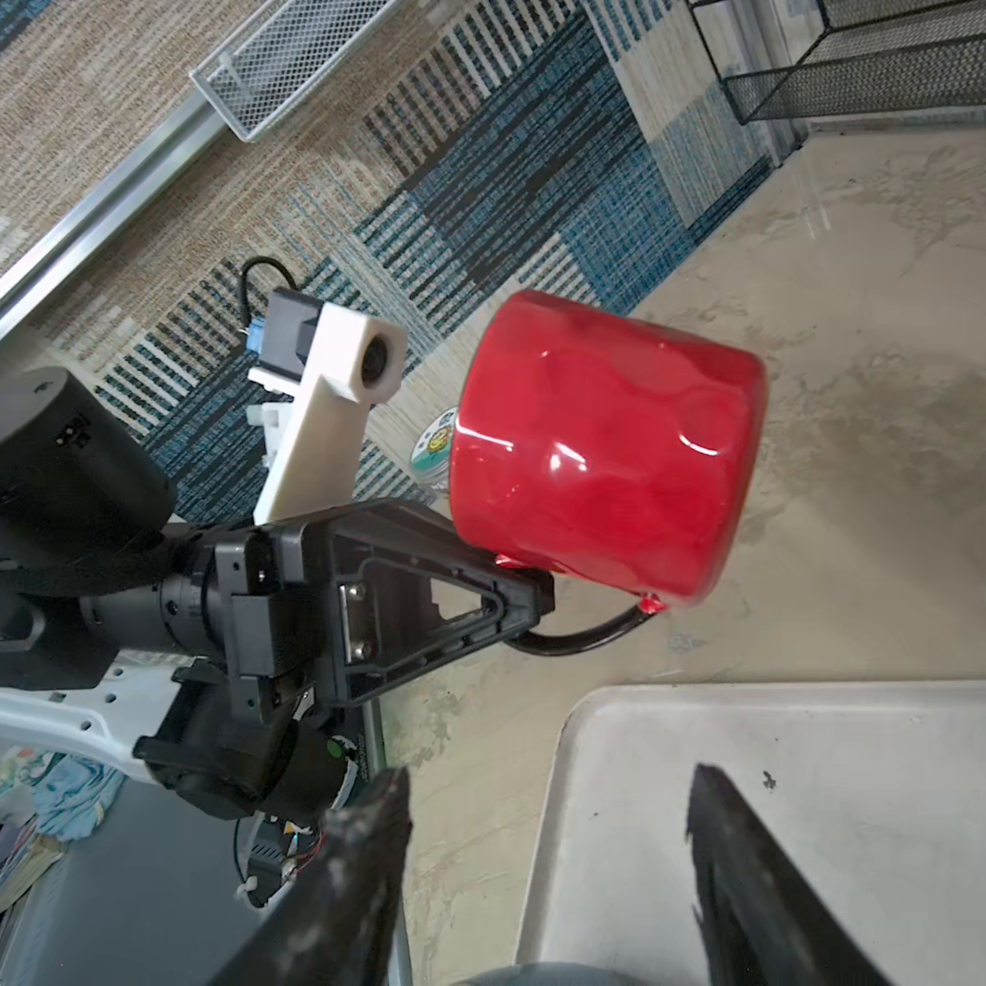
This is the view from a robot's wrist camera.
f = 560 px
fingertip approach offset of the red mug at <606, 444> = 0.082 m
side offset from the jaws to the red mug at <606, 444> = Right 0.018 m
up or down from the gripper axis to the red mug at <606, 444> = Up
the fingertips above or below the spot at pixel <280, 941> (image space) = Above
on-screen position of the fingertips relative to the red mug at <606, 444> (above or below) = Below
